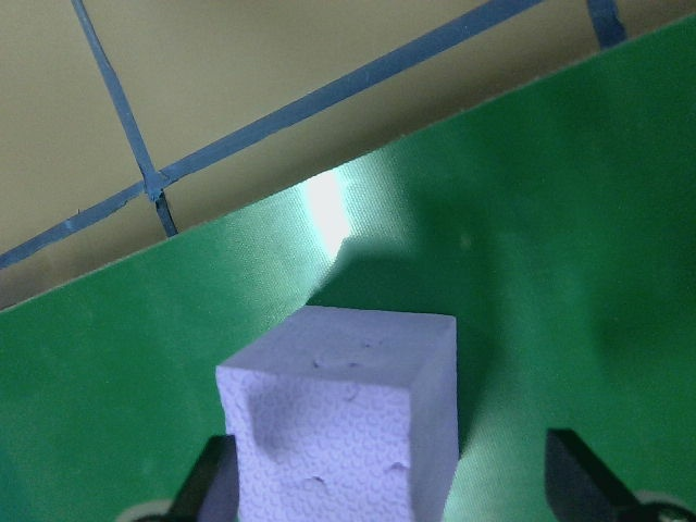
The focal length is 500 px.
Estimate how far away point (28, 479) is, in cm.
28.2
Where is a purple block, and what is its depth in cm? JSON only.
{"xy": [339, 402], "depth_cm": 14.1}
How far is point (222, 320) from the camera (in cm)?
21.0
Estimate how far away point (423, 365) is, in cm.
14.4
